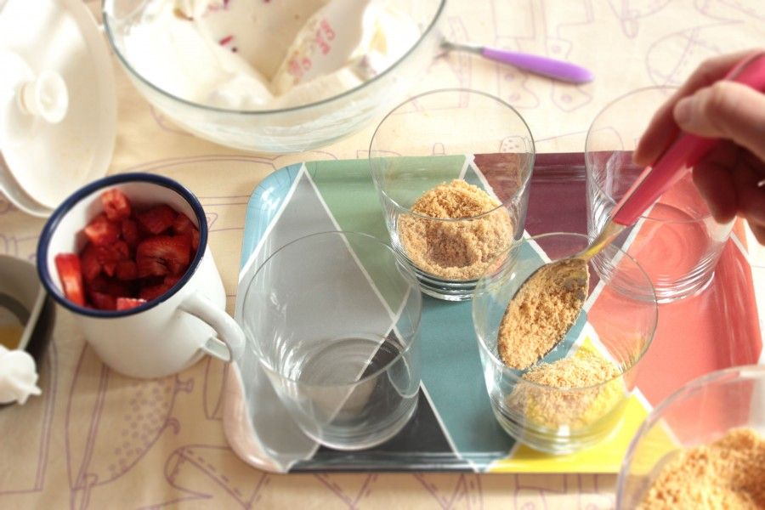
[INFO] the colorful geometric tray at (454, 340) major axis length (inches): 9.9
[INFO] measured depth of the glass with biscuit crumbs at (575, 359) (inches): 20.2
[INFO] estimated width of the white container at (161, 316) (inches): 3.7
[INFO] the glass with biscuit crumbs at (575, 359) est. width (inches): 3.1
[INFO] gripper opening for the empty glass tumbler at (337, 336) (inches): 3.2
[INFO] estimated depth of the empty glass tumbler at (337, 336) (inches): 21.0
